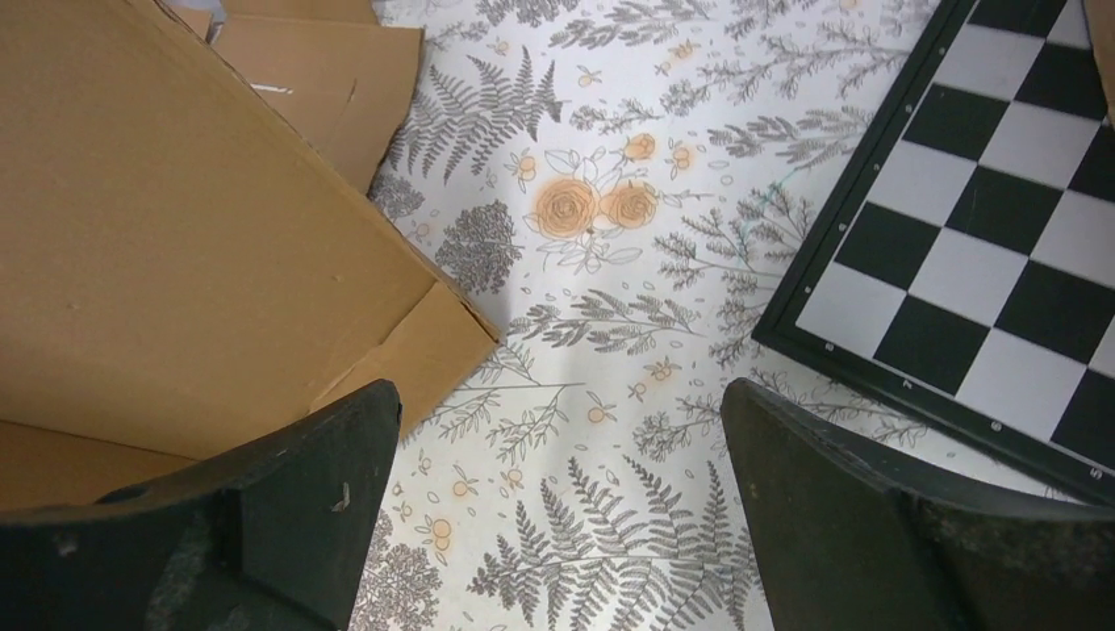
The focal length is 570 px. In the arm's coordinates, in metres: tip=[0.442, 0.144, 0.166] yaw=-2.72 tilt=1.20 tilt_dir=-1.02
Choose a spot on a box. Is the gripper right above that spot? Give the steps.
Box: pixel (218, 292)
Where the gripper would land: (658, 446)
Error right in the picture ≈ -0.159 m
Error up in the picture ≈ 0.055 m
Picture right, in the arm's axes = (cos(yaw), sin(yaw)) = (cos(-2.72), sin(-2.72)) = (-0.912, -0.409)
Picture up, in the arm's axes = (-sin(yaw), cos(yaw)) = (0.409, -0.912)
Move = error right · picture right + error up · picture up = -0.159 · (-0.912, -0.409) + 0.055 · (0.409, -0.912) = (0.168, 0.015) m
New position = tip + move = (0.442, 0.144) + (0.168, 0.015) = (0.610, 0.159) m
Length of the move = √(0.168² + 0.015²) = 0.169 m
Lined up (within 0.02 m)? 0.169 ≥ 0.02, so no
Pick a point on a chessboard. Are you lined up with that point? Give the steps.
Chessboard: pixel (942, 303)
Where the gripper would land: (658, 446)
Error right in the picture ≈ 0.134 m
Error up in the picture ≈ 0.056 m
Picture right, in the arm's axes = (cos(yaw), sin(yaw)) = (cos(-2.72), sin(-2.72)) = (-0.912, -0.409)
Picture up, in the arm's axes = (-sin(yaw), cos(yaw)) = (0.409, -0.912)
Move = error right · picture right + error up · picture up = 0.134 · (-0.912, -0.409) + 0.056 · (0.409, -0.912) = (-0.099, -0.106) m
New position = tip + move = (0.442, 0.144) + (-0.099, -0.106) = (0.343, 0.038) m
Length of the move = √((-0.099)² + (-0.106)²) = 0.145 m
Lined up (within 0.02 m)? 0.145 ≥ 0.02, so no
